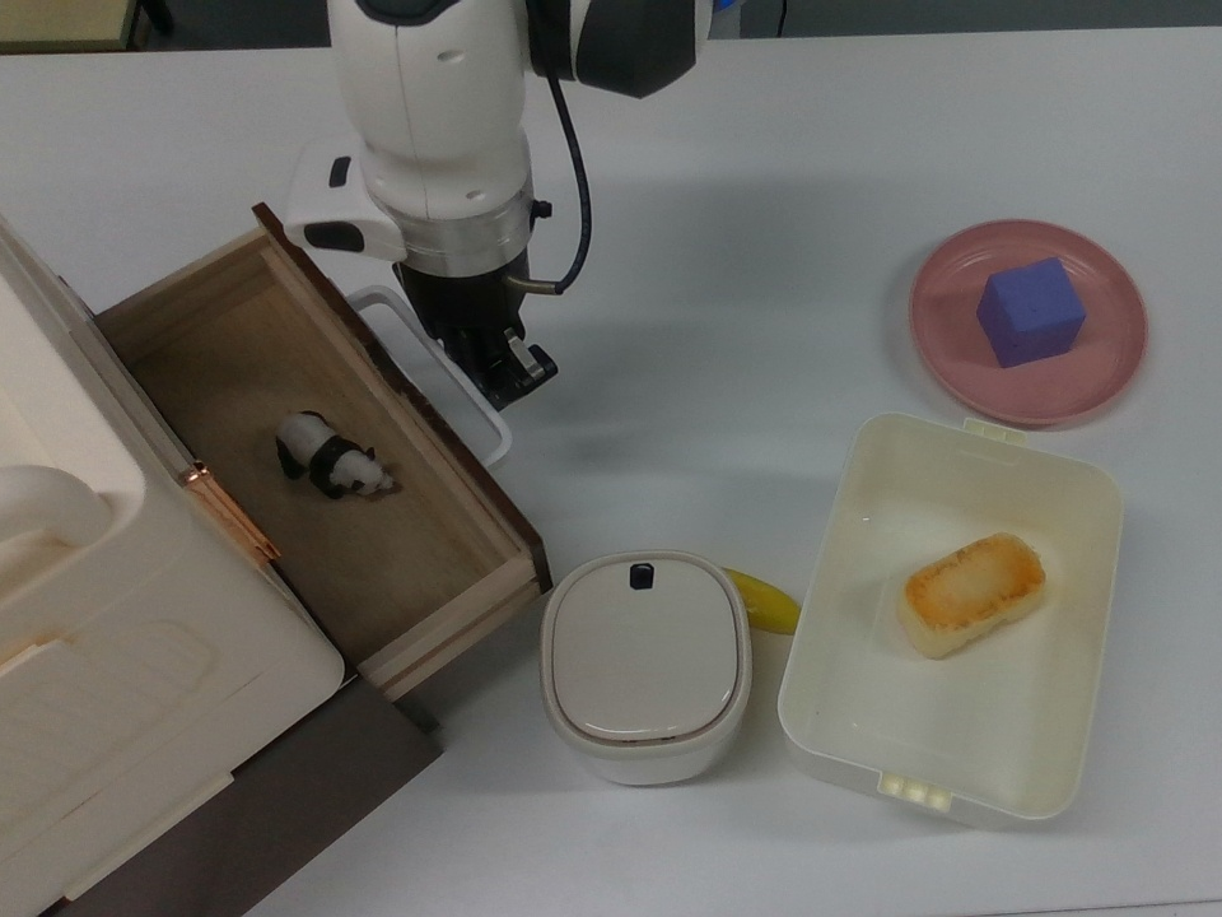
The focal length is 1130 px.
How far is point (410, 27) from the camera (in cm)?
48.0
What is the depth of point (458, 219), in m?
0.579
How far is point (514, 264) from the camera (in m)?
0.645
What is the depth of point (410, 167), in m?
0.543
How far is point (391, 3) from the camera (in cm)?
47.8
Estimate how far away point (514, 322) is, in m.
0.685
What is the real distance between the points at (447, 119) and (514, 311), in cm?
17.4
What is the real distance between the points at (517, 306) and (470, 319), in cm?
3.2
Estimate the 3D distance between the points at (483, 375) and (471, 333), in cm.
4.3
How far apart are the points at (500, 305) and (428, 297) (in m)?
0.041
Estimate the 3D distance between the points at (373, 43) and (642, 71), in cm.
14.5
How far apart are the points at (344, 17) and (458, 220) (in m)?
0.118
